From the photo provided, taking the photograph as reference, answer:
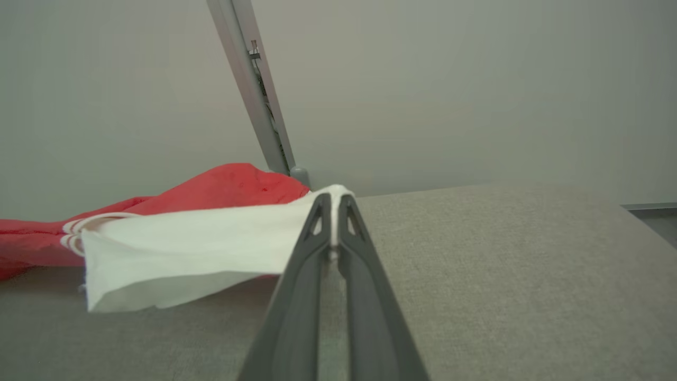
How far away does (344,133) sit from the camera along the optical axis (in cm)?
52.1

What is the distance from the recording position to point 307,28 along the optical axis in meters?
0.406

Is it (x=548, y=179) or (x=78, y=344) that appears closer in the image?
(x=78, y=344)

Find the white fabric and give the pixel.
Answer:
(196, 247)

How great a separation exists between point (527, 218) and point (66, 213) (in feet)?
3.399

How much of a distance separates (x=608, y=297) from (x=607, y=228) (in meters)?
0.082

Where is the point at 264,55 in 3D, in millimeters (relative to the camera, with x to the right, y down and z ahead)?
(-124, -222, 434)

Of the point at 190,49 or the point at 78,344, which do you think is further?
the point at 190,49

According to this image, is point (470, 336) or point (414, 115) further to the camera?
point (414, 115)

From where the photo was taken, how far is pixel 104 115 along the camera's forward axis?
504 mm

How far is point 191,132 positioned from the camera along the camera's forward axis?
1.721 ft

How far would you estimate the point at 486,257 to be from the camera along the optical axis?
0.714 ft

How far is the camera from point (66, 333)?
0.207 meters

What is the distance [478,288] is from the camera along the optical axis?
19.7 centimetres

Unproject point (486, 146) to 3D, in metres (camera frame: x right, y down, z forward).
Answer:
(0.303, -0.082, 0.525)

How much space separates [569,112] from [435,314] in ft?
1.693

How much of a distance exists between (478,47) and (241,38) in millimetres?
389

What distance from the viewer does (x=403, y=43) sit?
0.414 meters
